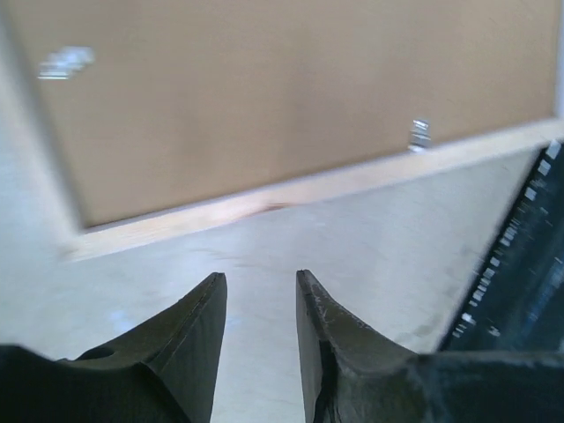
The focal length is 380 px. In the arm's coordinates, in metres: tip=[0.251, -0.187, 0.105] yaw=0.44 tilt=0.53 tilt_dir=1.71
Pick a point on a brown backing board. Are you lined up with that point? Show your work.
Brown backing board: pixel (238, 96)
Spot straight below the gripper: (242, 208)
Error right in the picture ≈ -0.001 m
Error up in the picture ≈ 0.066 m
Picture right, in the arm's axes = (cos(yaw), sin(yaw)) = (cos(0.44), sin(0.44)) = (0.905, 0.426)
Picture up, in the arm's axes = (-sin(yaw), cos(yaw)) = (-0.426, 0.905)
Move = error right · picture right + error up · picture up = -0.001 · (0.905, 0.426) + 0.066 · (-0.426, 0.905) = (-0.029, 0.059) m
Goal = tip + move = (0.251, -0.187) + (-0.029, 0.059) = (0.222, -0.128) m
Length of the move = √((-0.029)² + 0.059²) = 0.066 m
Lined up (within 0.02 m)? 0.066 ≥ 0.02, so no
